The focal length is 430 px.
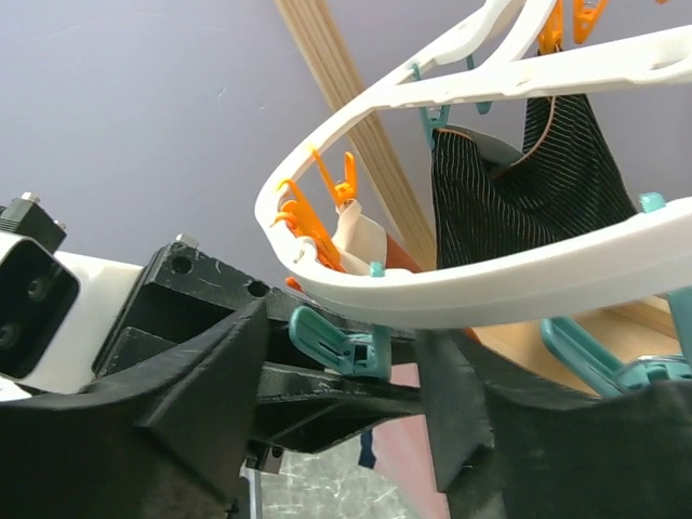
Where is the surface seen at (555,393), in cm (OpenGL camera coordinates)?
(3.4, -2.3, -7.1)

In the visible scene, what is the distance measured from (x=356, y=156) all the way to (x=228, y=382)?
492 mm

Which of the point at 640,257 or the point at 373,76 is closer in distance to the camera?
the point at 640,257

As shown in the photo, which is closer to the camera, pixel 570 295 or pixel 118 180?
pixel 570 295

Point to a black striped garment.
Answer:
[530,184]

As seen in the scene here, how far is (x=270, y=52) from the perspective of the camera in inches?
20.92

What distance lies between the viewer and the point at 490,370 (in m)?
0.09

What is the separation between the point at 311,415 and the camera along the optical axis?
17.4cm

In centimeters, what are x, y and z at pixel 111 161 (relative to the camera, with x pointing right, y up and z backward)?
(-32.2, 12.7, -56.0)

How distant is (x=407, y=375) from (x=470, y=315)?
0.07 metres

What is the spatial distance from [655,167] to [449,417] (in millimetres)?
620

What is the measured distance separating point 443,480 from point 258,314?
7.2cm

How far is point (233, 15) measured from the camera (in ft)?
1.65

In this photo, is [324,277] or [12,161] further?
[12,161]

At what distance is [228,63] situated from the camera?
1.734ft

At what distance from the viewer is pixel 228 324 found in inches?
4.65

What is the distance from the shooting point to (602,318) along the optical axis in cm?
56.9

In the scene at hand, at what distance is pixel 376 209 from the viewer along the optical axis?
0.68m
